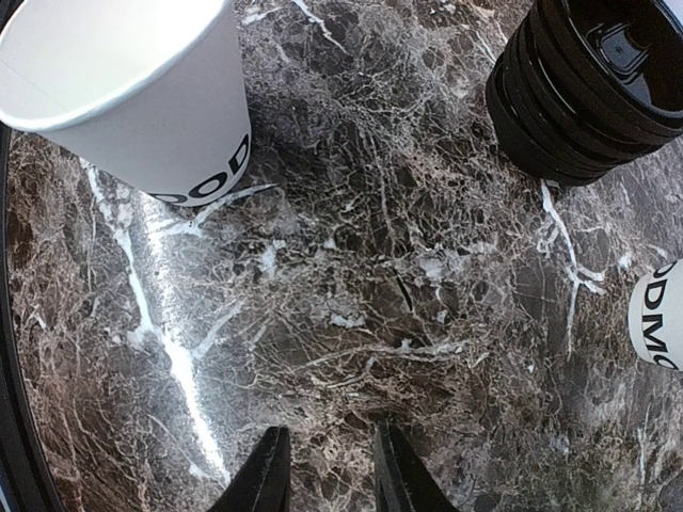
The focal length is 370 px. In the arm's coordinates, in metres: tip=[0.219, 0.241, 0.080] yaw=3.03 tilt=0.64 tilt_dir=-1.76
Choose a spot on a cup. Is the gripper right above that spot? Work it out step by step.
Cup: at (129, 82)
Going straight down, the gripper lands at: (324, 396)
Gap right in the picture: about -0.049 m
Gap up in the picture: about 0.086 m
Picture right, in the arm's axes = (cos(yaw), sin(yaw)) = (cos(3.03), sin(3.03)) = (-0.994, 0.111)
Picture up, in the arm's axes = (-sin(yaw), cos(yaw)) = (-0.111, -0.994)
Move = gap right * picture right + gap up * picture up = -0.049 * (-0.994, 0.111) + 0.086 * (-0.111, -0.994) = (0.039, -0.091) m
Goal = tip + move = (0.219, 0.241) + (0.039, -0.091) = (0.258, 0.150) m
Length of the move = sqrt(0.039^2 + (-0.091)^2) = 0.099 m
Lined up (within 0.02 m)? 0.099 >= 0.02, so no
